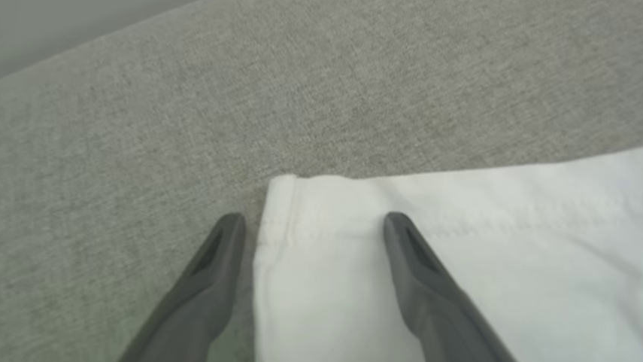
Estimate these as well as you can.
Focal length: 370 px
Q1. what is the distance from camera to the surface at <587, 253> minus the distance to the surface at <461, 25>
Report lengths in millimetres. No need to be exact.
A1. -33 mm

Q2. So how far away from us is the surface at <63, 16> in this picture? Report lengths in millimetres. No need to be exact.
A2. 374 mm

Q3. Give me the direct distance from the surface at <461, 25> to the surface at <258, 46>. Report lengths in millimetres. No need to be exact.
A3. 72 mm

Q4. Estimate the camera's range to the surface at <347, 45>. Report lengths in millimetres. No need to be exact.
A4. 131 mm

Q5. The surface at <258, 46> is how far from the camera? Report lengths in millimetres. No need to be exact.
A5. 136 mm

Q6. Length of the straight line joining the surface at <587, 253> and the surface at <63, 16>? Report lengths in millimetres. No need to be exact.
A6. 471 mm

